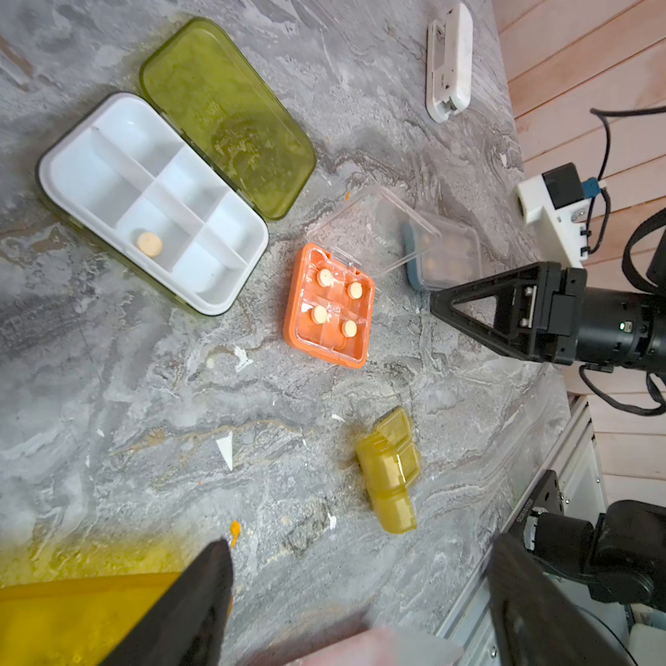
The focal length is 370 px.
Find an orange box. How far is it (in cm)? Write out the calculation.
Position in the image: (315, 338)
Opposite edges: (323, 359), (338, 261)
Span in the image = sqrt((338 - 323)^2 + (359 - 261)^2) = 99 px
True span: about 6.5 cm
Depth = focal length * true span / span in the image = 370 * 6.5 / 99 = 24.3 cm
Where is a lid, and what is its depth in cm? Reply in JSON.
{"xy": [200, 81], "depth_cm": 21.6}
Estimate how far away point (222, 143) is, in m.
0.223
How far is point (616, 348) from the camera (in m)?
0.274
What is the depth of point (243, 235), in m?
0.211
